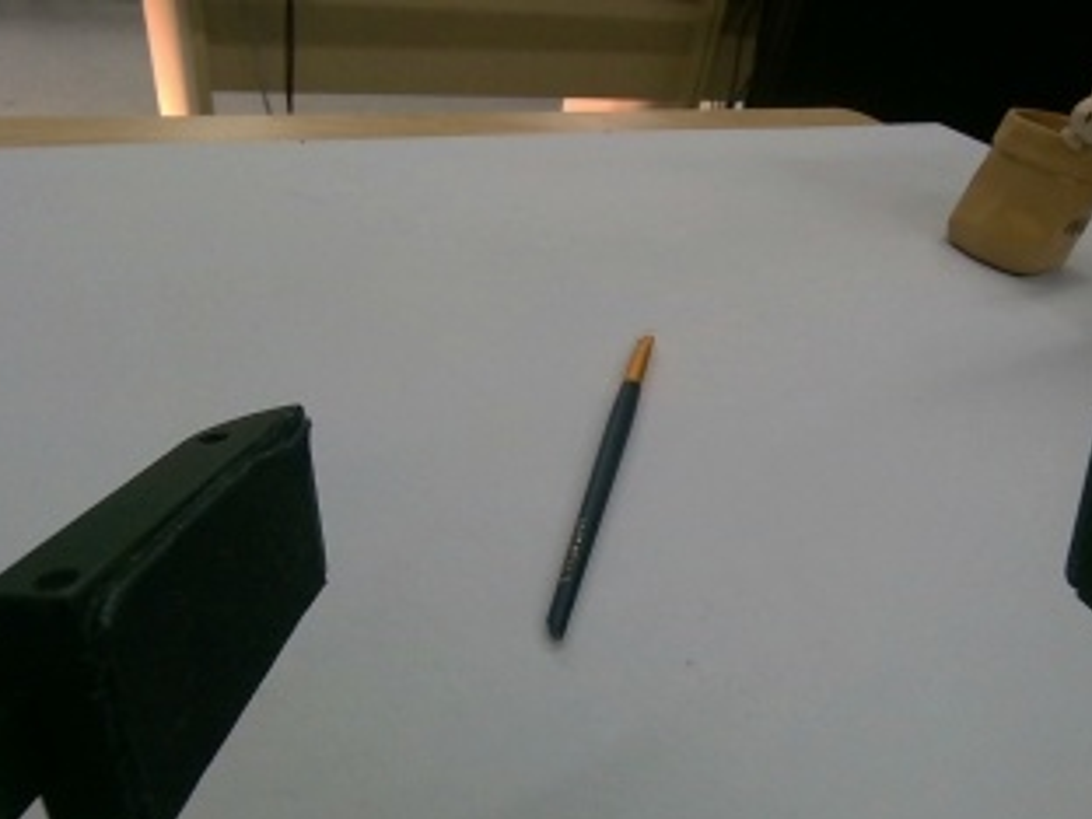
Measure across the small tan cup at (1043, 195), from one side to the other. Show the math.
True span: about 6.6 cm
Edge pixels: (984, 163), (1088, 219)
Span in pixels = sqrt((1088 - 984)^2 + (219 - 163)^2) = 118 px
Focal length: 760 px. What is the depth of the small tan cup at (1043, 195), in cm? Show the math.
Depth = focal length * true span / span in pixels = 760 * 6.6 / 118 = 42.5 cm
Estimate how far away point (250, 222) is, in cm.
31.0
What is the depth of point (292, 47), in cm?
137.5
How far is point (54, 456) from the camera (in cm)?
19.2
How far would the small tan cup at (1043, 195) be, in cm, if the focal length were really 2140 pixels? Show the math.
Depth = focal length * true span / span in pixels = 2140 * 6.6 / 118 = 119.7 cm
